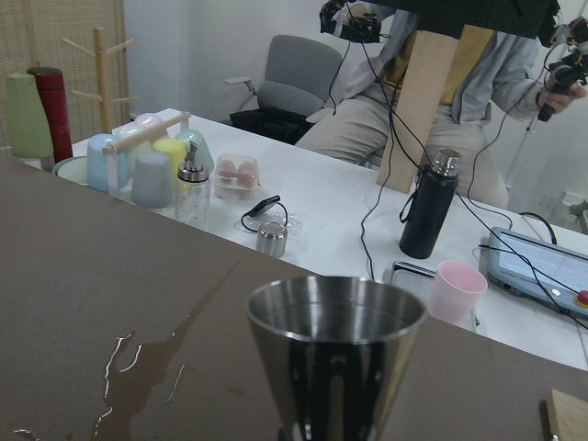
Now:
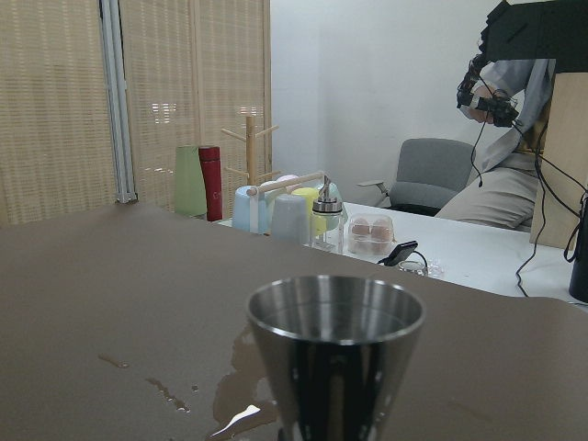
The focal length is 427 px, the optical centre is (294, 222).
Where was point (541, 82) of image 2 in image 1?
[408, 15]
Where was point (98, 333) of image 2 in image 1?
out of view
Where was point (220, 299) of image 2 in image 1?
[83, 309]
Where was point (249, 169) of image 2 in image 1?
[101, 92]
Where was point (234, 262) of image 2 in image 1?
[94, 247]
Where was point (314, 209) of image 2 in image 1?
[180, 177]
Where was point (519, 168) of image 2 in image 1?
[378, 100]
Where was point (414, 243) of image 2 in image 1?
[277, 198]
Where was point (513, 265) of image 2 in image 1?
[359, 214]
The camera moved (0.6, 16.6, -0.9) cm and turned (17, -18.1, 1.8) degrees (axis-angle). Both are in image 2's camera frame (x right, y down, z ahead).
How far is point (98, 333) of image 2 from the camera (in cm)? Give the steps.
In image 1: out of view, so can't triangulate
Estimated depth ~ 43.5 cm
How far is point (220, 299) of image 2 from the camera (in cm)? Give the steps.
In image 1: (83, 309)
Lens distortion: small
Corrected for the turn = (83, 309) rotated by (-17, 18.1, -1.8) degrees = (225, 443)
Shift in y = 443 - 299 = 144 px
Pixels from centre = 443 - 222 = 221 px
Depth = (focal length * move down - pixels from centre * move ahead) / shift = (427 * 16.6 - 221 * (-0.9)) / 144 = (7088.2 - (-198.9)) / 144 = 7287.1 / 144 = 50.6 cm
